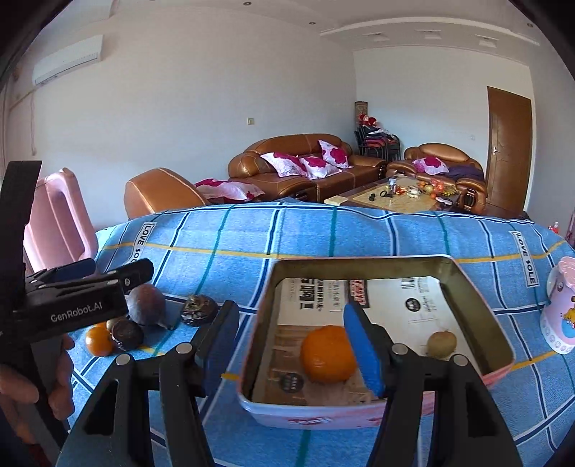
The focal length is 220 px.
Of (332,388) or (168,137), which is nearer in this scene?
(332,388)

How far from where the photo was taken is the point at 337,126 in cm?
338.5

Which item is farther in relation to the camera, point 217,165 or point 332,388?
point 217,165

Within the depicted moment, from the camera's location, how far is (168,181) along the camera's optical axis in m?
1.01

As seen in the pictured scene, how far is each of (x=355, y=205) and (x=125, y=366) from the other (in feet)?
4.68

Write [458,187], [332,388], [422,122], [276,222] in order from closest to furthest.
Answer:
[332,388], [276,222], [458,187], [422,122]

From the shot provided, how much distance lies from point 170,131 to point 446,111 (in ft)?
13.50

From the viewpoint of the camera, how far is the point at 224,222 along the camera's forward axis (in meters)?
0.31

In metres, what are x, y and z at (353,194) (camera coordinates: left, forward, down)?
(-0.475, 1.579, -0.400)

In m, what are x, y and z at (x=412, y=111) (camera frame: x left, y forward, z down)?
(-2.187, 2.951, -2.432)

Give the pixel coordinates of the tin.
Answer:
(478, 298)

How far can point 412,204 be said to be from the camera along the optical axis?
1.34 metres

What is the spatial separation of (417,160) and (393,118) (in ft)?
4.08

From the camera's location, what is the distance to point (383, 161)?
119.41 inches

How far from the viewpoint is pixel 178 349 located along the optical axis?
7.3 centimetres

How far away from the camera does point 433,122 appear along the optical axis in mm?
2785

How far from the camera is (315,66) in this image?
265.2cm

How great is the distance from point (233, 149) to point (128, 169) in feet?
4.00
